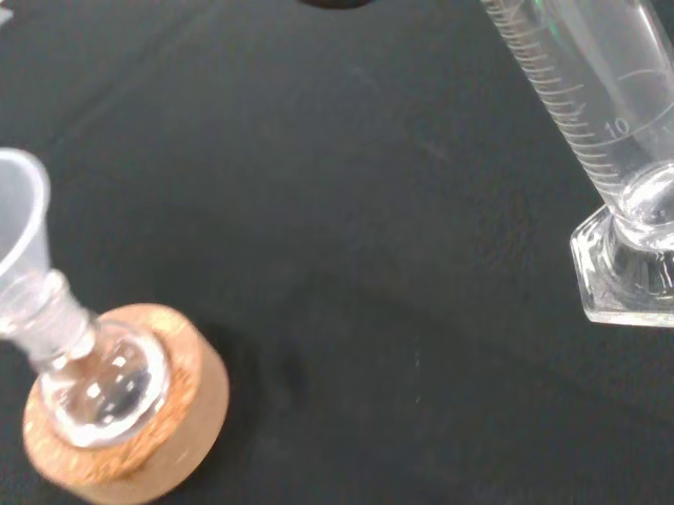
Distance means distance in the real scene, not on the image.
spatial distance the spot at pixel <182, 343> to the spot at pixel <239, 99>: 20.2 cm
the spot at pixel <182, 343> vs the spot at pixel <361, 154> nearer camera: the spot at pixel <182, 343>
the spot at pixel <361, 154> / the spot at pixel <114, 324> distance: 16.3 cm
